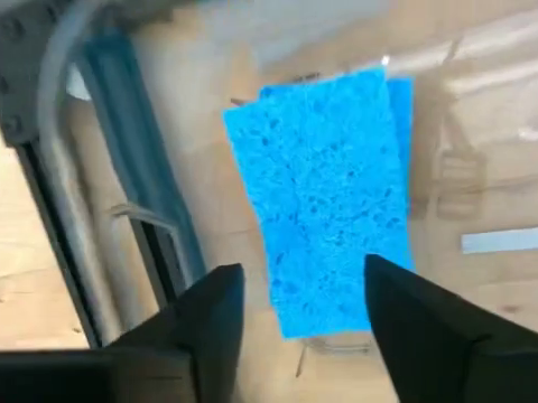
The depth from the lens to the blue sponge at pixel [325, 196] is 14.2 centimeters.
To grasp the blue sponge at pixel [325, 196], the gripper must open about 5.8 centimeters.
